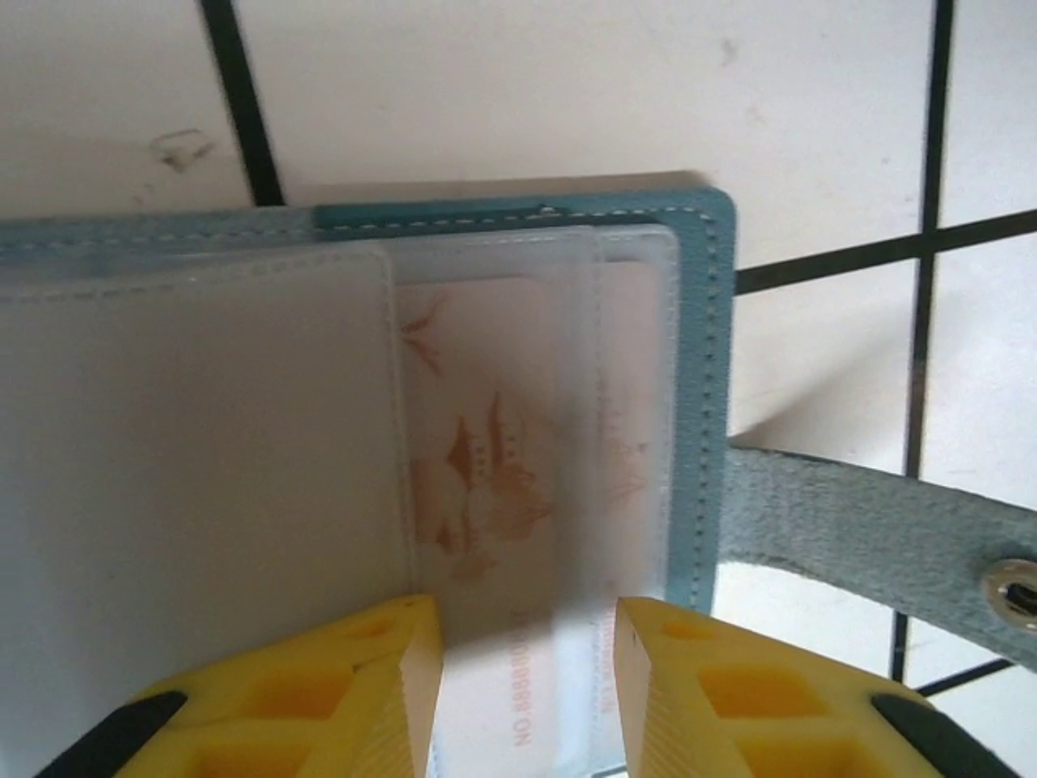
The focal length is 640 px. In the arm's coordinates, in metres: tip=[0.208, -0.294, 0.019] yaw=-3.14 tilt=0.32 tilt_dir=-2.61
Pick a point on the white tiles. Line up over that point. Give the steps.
White tiles: pixel (535, 83)
Where the gripper would land: (516, 608)
Gap right in the image ≈ 0.003 m
Gap up in the image ≈ 0.074 m
Image right, in the arm's axes = (cos(yaw), sin(yaw)) = (cos(-3.14), sin(-3.14)) = (-1.000, -0.002)
Image up, in the arm's axes = (-sin(yaw), cos(yaw)) = (0.002, -1.000)
Move = gap right × image right + gap up × image up = 0.003 × (-1.000, -0.002) + 0.074 × (0.002, -1.000) = (-0.003, -0.074) m
Goal = tip + move = (0.208, -0.294) + (-0.003, -0.074) = (0.205, -0.368) m
Length of the move = √((-0.003)² + (-0.074)²) = 0.074 m
Already lined up (within 0.02 m)? 0.074 ≥ 0.02, so no
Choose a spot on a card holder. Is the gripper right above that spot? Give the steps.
Card holder: pixel (700, 407)
Where the gripper would land: (516, 608)
Gap right in the image ≈ 0.029 m
Gap up in the image ≈ 0.029 m
Image right, in the arm's axes = (cos(yaw), sin(yaw)) = (cos(-3.14), sin(-3.14)) = (-1.000, -0.002)
Image up, in the arm's axes = (-sin(yaw), cos(yaw)) = (0.002, -1.000)
Move = gap right × image right + gap up × image up = 0.029 × (-1.000, -0.002) + 0.029 × (0.002, -1.000) = (-0.029, -0.029) m
Goal = tip + move = (0.208, -0.294) + (-0.029, -0.029) = (0.179, -0.323) m
Length of the move = √((-0.029)² + (-0.029)²) = 0.041 m
Lined up (within 0.02 m)? 0.041 ≥ 0.02, so no
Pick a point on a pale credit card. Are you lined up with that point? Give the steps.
Pale credit card: pixel (488, 470)
Where the gripper would land: (516, 608)
Gap right in the image ≈ -0.005 m
Gap up in the image ≈ 0.024 m
Image right, in the arm's axes = (cos(yaw), sin(yaw)) = (cos(-3.14), sin(-3.14)) = (-1.000, -0.002)
Image up, in the arm's axes = (-sin(yaw), cos(yaw)) = (0.002, -1.000)
Move = gap right × image right + gap up × image up = -0.005 × (-1.000, -0.002) + 0.024 × (0.002, -1.000) = (0.005, -0.024) m
Goal = tip + move = (0.208, -0.294) + (0.005, -0.024) = (0.213, -0.318) m
Length of the move = √(0.005² + (-0.024)²) = 0.025 m
Lined up (within 0.02 m)? 0.025 ≥ 0.02, so no
